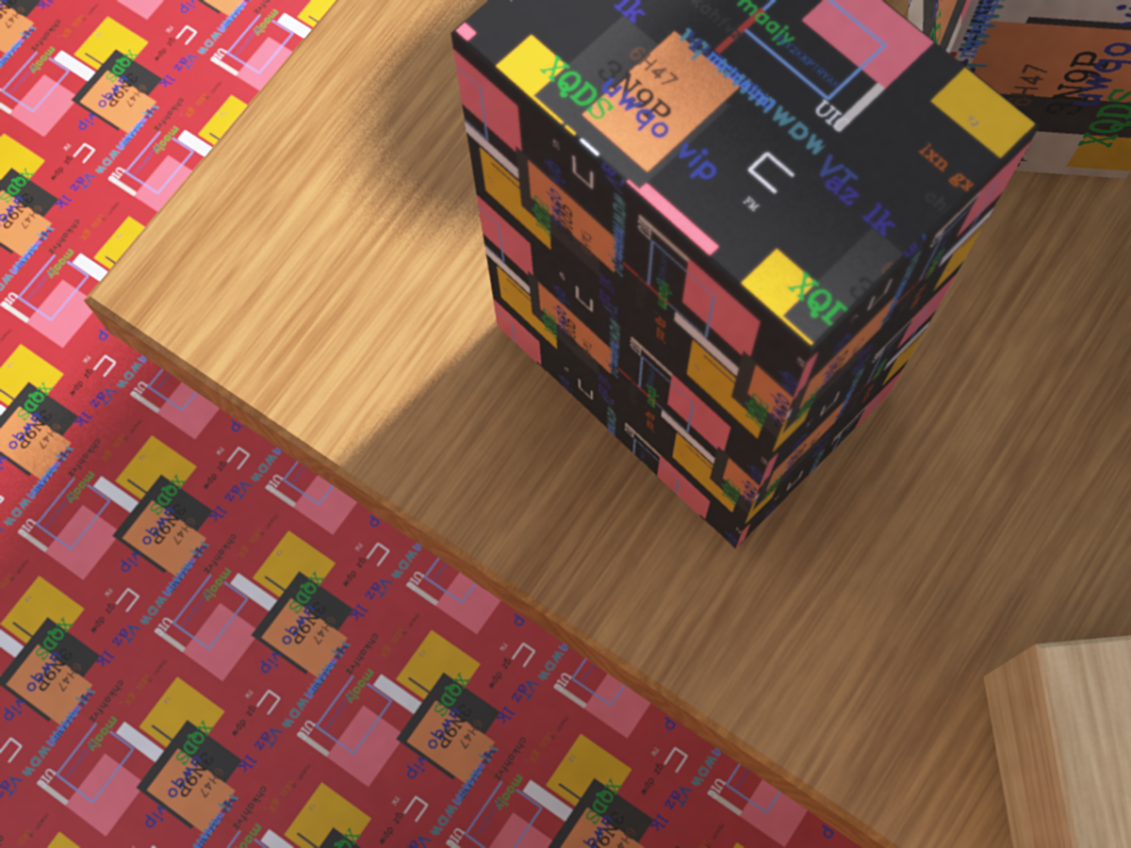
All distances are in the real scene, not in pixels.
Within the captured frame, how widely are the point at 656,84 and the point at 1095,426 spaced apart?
0.205m

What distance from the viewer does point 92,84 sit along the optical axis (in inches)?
57.85

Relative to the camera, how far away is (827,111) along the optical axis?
29.4 centimetres

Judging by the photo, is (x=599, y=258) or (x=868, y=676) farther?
(x=868, y=676)

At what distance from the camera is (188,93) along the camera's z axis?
1.465m

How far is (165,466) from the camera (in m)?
1.352

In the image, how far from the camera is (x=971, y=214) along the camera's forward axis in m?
0.308

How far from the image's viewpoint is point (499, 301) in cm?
42.6

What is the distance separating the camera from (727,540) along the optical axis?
0.427 meters

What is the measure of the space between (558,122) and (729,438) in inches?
3.74

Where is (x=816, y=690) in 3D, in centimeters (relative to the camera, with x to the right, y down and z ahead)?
(6.8, 7.2, 41.6)

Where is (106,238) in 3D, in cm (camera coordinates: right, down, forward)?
(-42.1, -17.0, 142.0)

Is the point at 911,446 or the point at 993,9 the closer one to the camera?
the point at 993,9

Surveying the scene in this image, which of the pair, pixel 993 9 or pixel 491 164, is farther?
pixel 993 9

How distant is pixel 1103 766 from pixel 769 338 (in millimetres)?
144

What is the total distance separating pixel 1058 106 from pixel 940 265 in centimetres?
12.5

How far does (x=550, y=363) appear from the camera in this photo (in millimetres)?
433

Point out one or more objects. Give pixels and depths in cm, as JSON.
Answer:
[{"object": "box", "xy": [725, 218], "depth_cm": 28.7}]
